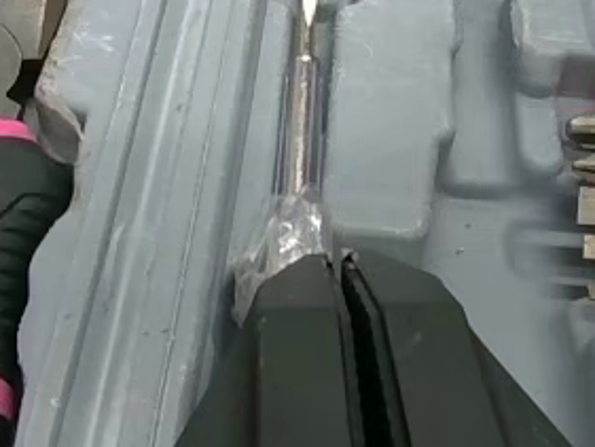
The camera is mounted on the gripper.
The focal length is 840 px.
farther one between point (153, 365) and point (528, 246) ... Point (528, 246)
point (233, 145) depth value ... 4.8 inches
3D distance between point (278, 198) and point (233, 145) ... 0.4 inches
